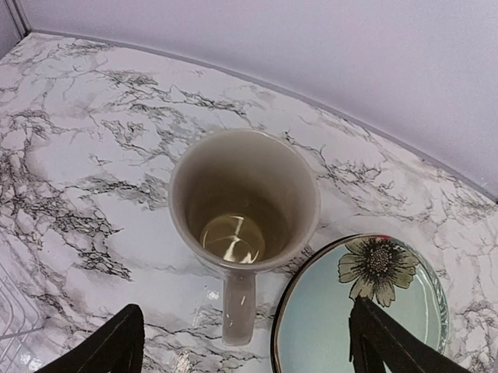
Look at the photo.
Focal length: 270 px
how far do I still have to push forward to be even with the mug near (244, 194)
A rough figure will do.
Approximately 14 centimetres
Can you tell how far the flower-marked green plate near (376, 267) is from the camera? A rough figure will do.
Approximately 25 centimetres
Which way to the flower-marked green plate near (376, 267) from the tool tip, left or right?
Right
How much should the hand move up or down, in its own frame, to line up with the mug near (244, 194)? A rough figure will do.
Down: 2 centimetres
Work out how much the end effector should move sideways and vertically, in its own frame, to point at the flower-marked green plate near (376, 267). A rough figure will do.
Right: 14 centimetres, down: 10 centimetres
